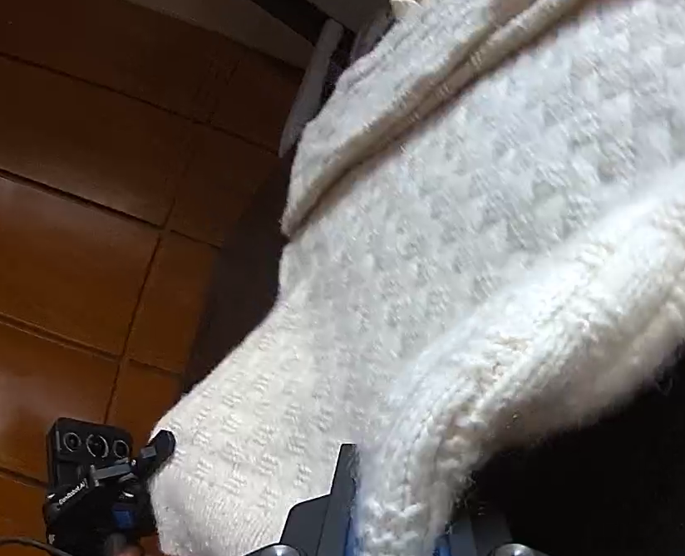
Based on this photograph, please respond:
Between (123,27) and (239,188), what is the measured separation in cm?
73.9

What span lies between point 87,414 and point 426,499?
1.352m

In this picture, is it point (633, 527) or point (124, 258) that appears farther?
point (124, 258)

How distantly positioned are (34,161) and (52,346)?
21.43 inches

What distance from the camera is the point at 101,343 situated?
1264mm

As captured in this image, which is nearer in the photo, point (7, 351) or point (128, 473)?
point (128, 473)

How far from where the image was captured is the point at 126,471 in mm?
336

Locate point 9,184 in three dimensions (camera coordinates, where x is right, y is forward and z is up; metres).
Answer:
(-0.970, 1.236, 0.288)

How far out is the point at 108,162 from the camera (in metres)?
1.383

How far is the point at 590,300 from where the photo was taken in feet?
0.298

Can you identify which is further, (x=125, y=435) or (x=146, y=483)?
(x=125, y=435)

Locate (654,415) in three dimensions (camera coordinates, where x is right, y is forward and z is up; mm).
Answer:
(87, 119, -38)

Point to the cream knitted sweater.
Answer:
(539, 172)

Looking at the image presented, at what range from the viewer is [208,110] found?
5.151ft

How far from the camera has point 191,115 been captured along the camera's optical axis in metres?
1.538

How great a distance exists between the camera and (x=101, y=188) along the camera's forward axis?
1354 mm

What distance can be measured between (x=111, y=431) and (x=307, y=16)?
3.803 ft

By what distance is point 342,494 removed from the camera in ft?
0.324
